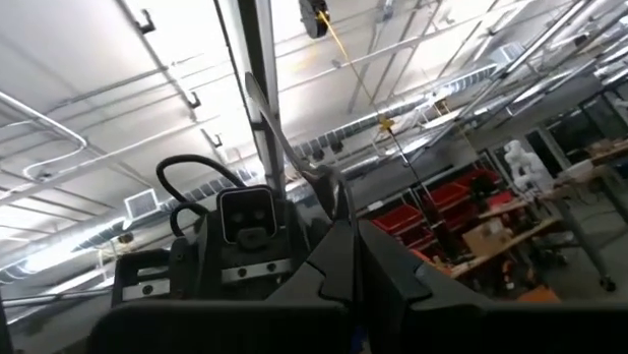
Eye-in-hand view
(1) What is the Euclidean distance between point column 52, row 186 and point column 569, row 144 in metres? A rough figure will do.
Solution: Approximately 6.3 m.
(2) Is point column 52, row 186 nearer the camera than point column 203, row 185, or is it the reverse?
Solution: Point column 52, row 186.
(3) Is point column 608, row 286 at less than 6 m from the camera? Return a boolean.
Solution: True
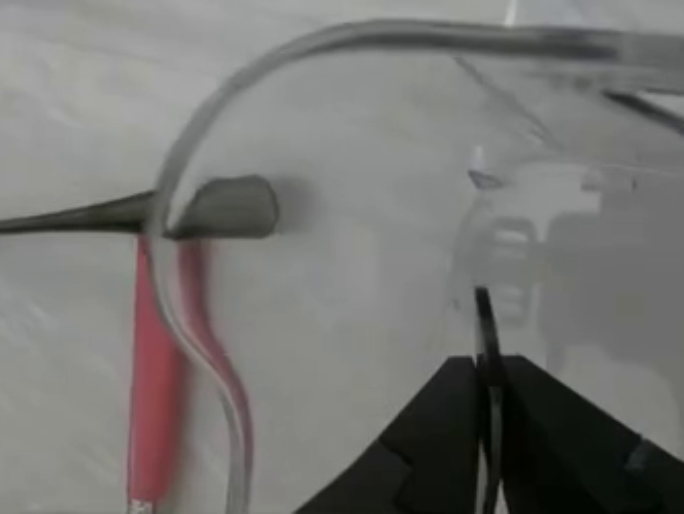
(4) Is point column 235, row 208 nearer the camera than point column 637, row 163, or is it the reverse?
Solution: Point column 637, row 163.
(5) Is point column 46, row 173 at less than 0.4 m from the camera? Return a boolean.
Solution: True
